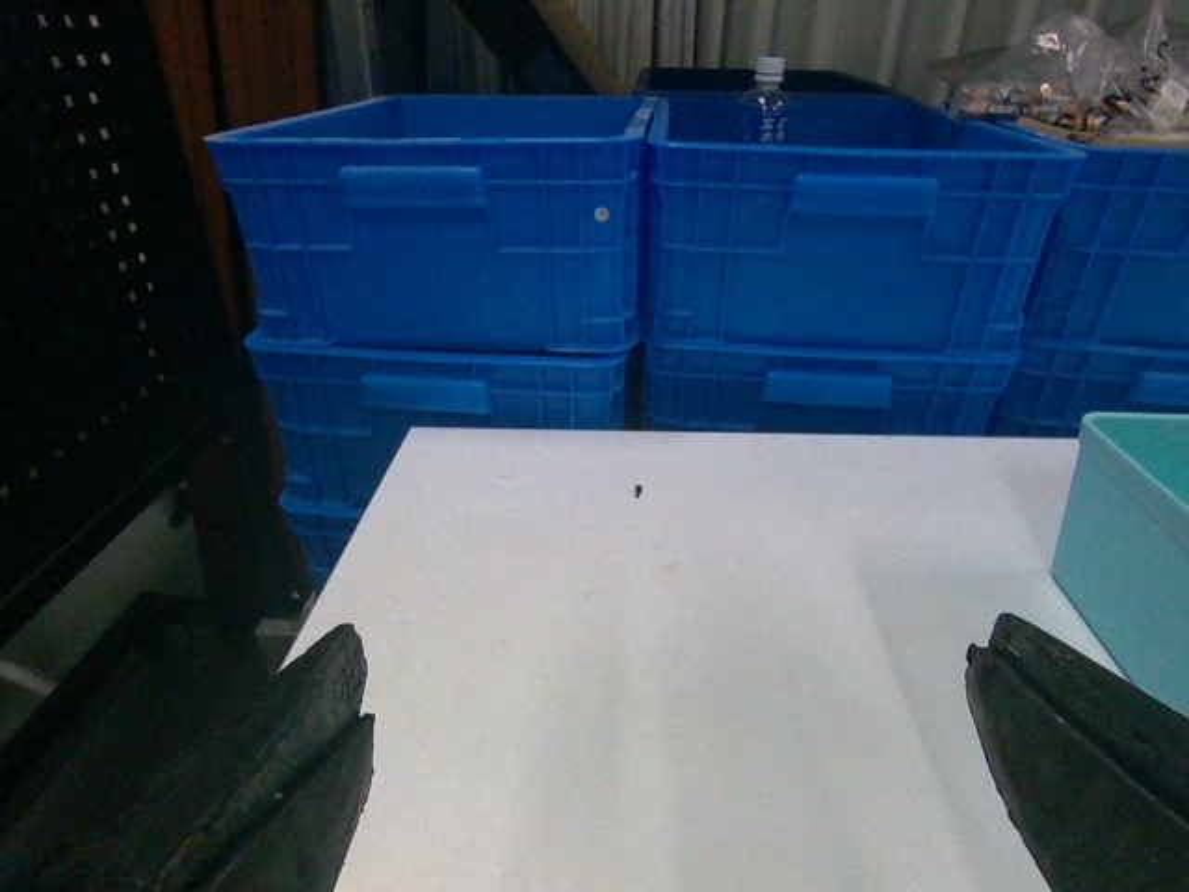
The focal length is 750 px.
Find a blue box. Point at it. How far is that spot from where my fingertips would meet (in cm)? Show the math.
Where the fingertips would meet: at (678, 633), depth ≈ 10.0 cm
Blue box: at (411, 222), depth ≈ 54.1 cm
Forward = object depth - fingertip depth = 54.1 - 10.0 = 44.1 cm
Right of the fingertips ≈ -15.4 cm
Down from the fingertips ≈ -19.8 cm
Straight-line distance = √(forward² + right² + down²) = √(44.1² + (-15.4)² + (-19.8)²) = 50.7 cm
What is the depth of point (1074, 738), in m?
0.083
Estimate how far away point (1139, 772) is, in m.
0.075
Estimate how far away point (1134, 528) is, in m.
0.364
